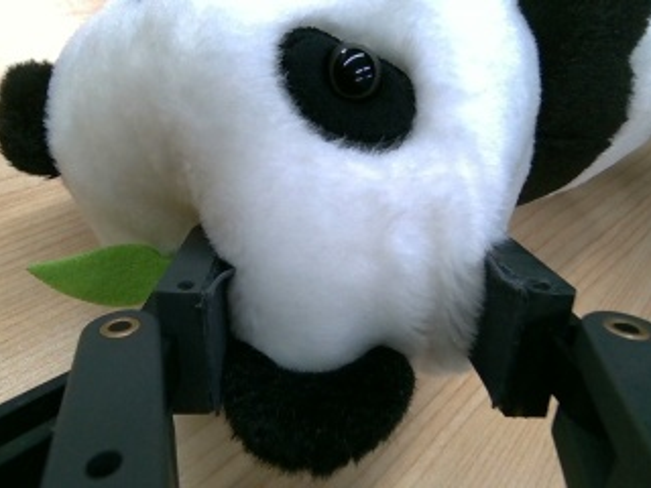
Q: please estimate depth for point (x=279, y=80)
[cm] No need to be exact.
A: Somewhere near 7 cm.
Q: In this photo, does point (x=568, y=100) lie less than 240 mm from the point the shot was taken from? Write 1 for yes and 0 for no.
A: 1
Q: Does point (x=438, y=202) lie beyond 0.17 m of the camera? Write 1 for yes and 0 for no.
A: 0
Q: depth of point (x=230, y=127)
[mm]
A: 72 mm, roughly.
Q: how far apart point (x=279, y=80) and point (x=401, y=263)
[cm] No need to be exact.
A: The distance is about 4 cm.
